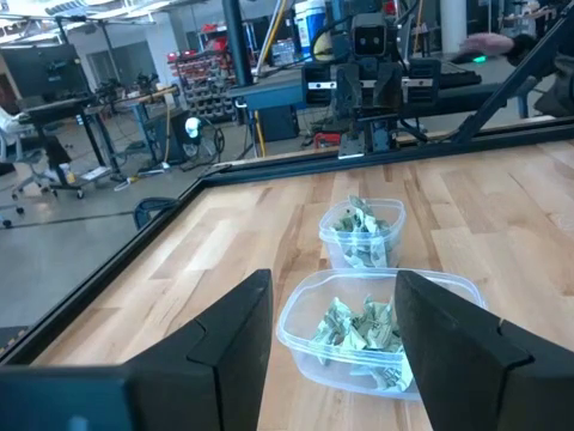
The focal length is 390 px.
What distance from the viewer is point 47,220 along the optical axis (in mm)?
2787

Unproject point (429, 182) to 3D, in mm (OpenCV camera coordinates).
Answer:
(163, -37, 435)

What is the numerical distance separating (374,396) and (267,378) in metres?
0.070

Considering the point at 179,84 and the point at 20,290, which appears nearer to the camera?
the point at 20,290

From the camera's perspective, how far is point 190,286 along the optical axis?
1.195ft

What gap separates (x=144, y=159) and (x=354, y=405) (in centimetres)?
356.4

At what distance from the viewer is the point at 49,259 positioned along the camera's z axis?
89.83 inches

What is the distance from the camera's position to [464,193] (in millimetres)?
399

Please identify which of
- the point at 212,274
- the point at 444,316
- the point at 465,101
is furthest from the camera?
the point at 465,101

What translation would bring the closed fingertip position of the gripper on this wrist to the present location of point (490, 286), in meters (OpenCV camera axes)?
(0.137, 0.033, 0.171)

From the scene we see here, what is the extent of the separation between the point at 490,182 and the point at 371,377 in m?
0.277

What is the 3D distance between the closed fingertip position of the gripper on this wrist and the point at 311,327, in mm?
181

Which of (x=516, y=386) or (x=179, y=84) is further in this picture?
(x=179, y=84)

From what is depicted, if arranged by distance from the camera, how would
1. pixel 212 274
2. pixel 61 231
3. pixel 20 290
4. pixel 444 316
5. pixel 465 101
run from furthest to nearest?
pixel 61 231 > pixel 20 290 > pixel 465 101 > pixel 212 274 > pixel 444 316

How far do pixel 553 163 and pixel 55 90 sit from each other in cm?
384.8

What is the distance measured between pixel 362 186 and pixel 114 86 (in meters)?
3.549

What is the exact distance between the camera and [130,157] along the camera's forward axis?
3.624 meters

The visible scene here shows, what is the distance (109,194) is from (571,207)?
10.123 ft

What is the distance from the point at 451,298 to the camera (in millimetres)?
83

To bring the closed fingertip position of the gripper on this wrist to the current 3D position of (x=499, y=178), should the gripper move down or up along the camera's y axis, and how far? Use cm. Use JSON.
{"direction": "up", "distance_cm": 5.9}

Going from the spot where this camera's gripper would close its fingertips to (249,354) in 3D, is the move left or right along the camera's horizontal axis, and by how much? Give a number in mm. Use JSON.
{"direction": "left", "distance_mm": 21}

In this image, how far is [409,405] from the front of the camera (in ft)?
0.709

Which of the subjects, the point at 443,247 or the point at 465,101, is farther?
the point at 465,101

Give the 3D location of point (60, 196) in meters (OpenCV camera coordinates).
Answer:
(-1.841, -0.150, 3.193)

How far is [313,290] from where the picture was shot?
0.317 metres

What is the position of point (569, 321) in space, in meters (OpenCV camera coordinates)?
(0.181, 0.068, 0.239)

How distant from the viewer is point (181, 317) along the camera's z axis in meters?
0.326
